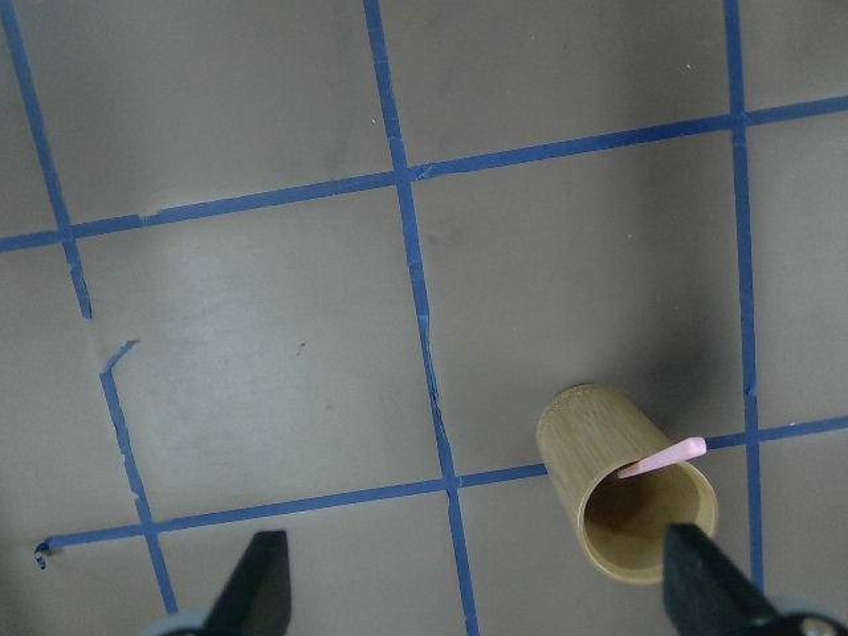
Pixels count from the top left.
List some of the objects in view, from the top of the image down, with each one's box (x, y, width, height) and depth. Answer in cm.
tan cylindrical cup: [537, 384, 181, 200]; 39.3 cm
pink stick: [617, 437, 89, 41]; 26.1 cm

